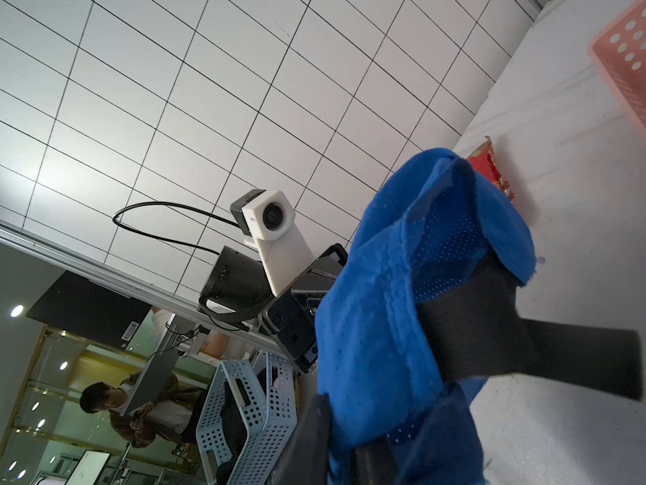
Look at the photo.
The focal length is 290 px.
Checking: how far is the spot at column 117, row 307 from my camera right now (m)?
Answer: 0.825
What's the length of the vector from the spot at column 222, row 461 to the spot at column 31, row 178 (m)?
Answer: 0.772
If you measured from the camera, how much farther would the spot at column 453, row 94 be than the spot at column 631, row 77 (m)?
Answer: 0.339
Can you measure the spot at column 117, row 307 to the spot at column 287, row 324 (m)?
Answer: 0.806
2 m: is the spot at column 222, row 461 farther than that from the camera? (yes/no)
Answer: no
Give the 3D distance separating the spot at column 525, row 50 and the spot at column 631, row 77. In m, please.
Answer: 0.322
